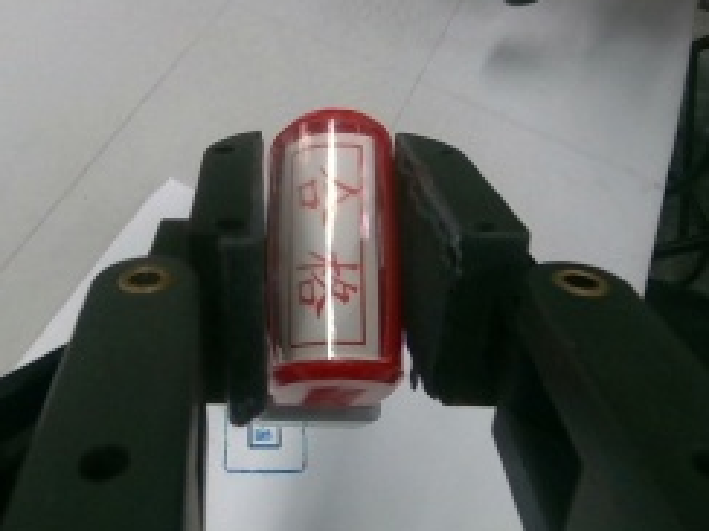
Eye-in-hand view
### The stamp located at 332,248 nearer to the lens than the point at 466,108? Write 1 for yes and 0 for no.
1

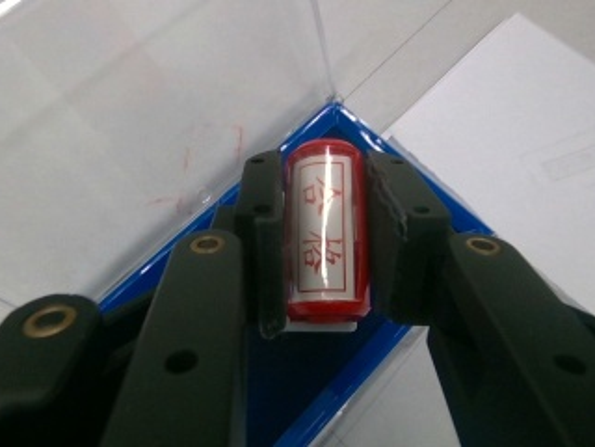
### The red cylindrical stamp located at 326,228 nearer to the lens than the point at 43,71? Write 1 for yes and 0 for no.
1

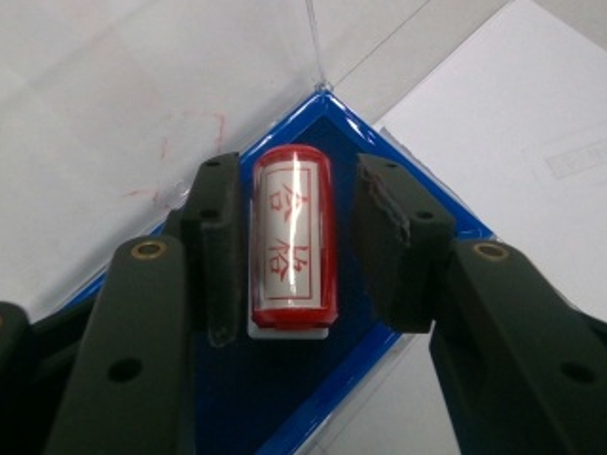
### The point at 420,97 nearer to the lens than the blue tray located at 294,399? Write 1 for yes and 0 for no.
0

